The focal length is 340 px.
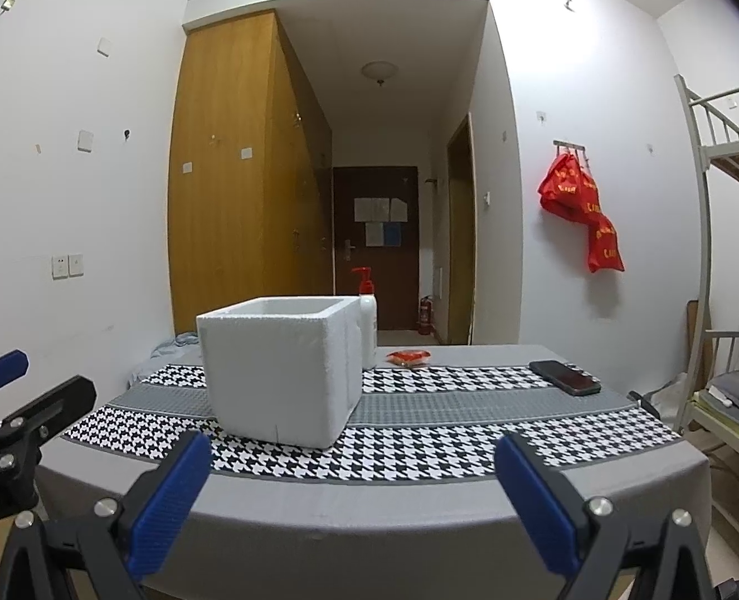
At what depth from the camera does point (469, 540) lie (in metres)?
0.25

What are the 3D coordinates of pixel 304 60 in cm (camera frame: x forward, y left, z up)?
(222.1, 48.2, 194.9)

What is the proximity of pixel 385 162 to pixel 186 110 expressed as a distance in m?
2.83

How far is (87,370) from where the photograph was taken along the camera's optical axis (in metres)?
1.01

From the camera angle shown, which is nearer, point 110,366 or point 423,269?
point 110,366

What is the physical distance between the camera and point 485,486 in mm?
298

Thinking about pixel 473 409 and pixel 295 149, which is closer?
pixel 473 409

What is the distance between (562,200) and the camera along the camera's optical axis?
1374 mm

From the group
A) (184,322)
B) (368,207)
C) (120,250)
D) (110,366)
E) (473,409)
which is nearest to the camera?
(473,409)

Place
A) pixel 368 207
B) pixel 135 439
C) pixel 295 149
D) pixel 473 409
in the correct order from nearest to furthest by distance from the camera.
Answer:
pixel 135 439, pixel 473 409, pixel 295 149, pixel 368 207

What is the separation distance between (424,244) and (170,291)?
3.11m

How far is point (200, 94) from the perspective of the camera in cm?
154.2

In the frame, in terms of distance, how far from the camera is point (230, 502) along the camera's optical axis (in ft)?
0.89

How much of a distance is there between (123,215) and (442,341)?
2.96 m

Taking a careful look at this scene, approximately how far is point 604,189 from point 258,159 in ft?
5.99

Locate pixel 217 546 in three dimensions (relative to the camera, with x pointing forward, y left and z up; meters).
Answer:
(0.244, 0.147, -0.237)

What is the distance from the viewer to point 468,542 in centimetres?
24.6

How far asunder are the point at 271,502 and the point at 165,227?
5.948 feet

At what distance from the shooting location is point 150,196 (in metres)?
1.46

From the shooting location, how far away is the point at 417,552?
9.65 inches

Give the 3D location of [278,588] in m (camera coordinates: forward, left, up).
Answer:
(0.245, 0.089, -0.290)

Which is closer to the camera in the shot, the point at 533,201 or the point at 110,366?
the point at 110,366

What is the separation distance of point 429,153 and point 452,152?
1198mm
